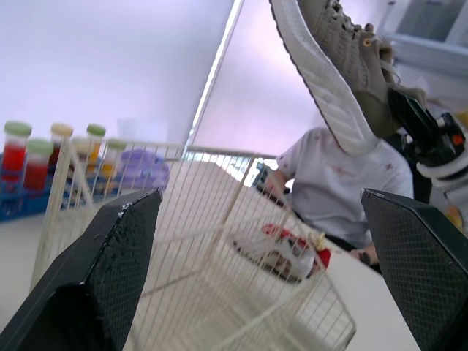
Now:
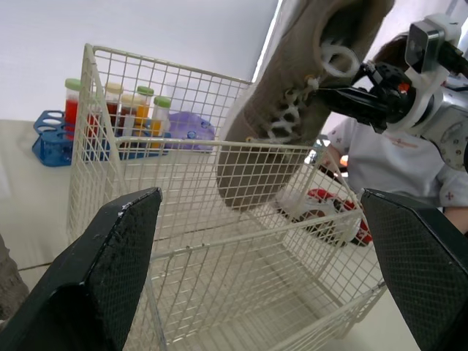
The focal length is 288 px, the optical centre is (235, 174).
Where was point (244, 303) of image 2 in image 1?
out of view
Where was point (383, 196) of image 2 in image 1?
on the gripper
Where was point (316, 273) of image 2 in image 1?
[285, 313]
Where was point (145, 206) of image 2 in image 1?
on the gripper
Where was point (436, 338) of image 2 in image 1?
on the gripper
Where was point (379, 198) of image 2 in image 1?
on the gripper
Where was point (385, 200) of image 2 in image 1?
on the gripper
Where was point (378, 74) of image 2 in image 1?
moved
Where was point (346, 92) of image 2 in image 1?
moved
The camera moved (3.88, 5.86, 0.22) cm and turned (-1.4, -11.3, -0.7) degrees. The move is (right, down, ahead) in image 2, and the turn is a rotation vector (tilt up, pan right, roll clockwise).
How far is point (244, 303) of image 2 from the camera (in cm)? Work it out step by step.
Match in image 1: out of view, so can't triangulate
Depth by eye ≈ 33.3 cm
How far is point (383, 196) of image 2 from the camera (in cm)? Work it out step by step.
Match in image 1: it moves with the camera, so can't triangulate
Depth by eye ≈ 8.8 cm
